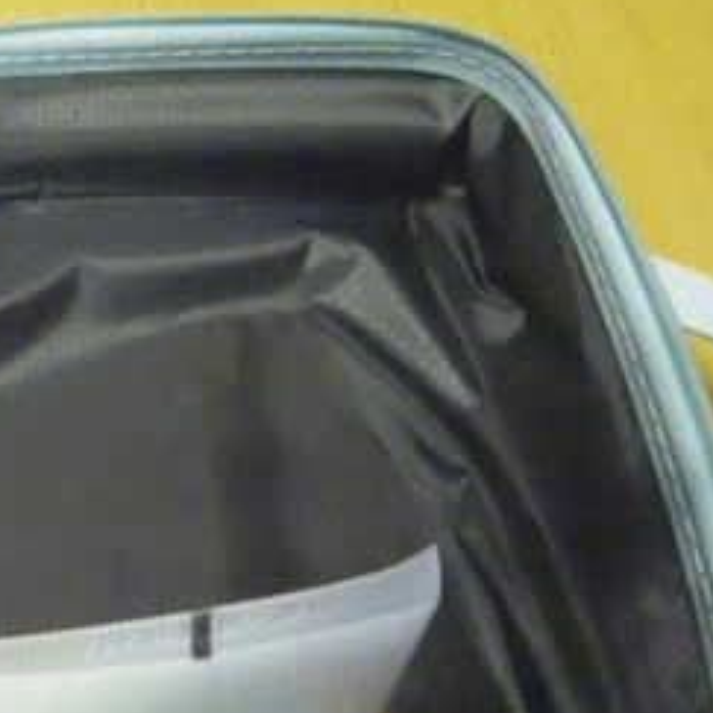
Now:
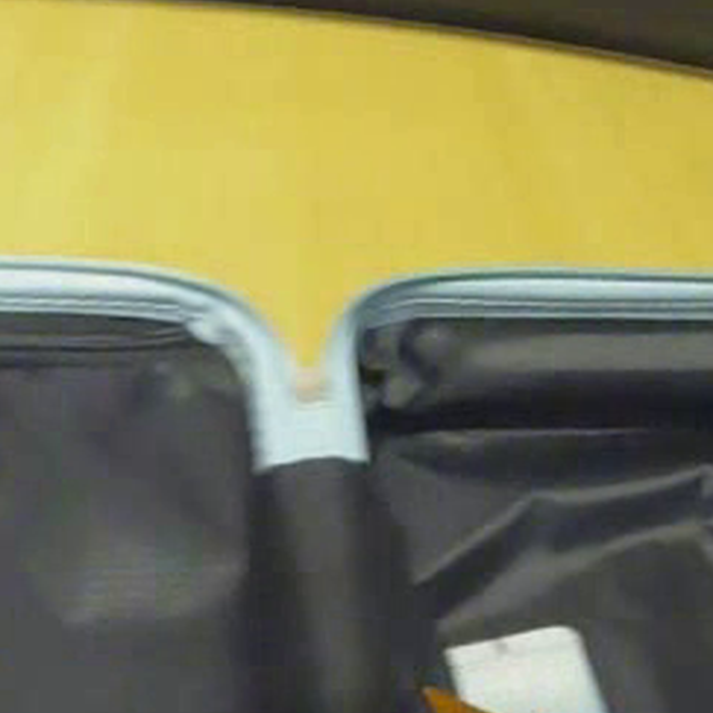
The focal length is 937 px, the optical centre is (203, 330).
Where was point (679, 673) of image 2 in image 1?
[238, 463]
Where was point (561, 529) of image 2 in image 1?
[117, 298]
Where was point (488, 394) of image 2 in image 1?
[52, 159]
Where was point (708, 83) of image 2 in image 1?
out of view
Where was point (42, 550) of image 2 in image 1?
out of view
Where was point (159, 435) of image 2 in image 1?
out of view
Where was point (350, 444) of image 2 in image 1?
out of view
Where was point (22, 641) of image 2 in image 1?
out of view
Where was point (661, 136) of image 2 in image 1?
out of view
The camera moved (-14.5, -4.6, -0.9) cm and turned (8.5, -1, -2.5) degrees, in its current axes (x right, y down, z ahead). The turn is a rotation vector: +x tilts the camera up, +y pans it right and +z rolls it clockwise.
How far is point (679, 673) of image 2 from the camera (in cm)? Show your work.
In image 1: (238, 463)
Lens distortion: too large to triangulate
Depth ≈ 26.0 cm
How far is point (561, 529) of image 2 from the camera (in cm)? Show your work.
In image 1: (117, 298)
Lens distortion: too large to triangulate
Depth ≈ 29.9 cm
